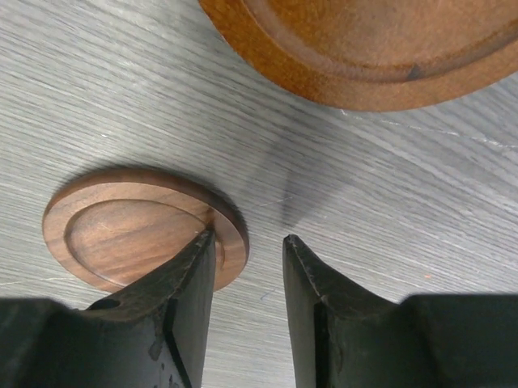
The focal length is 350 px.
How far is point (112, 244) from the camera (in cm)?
15.6
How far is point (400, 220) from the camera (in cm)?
15.4
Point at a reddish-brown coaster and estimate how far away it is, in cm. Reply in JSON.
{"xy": [126, 214], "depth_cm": 14.3}
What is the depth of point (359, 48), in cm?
9.1
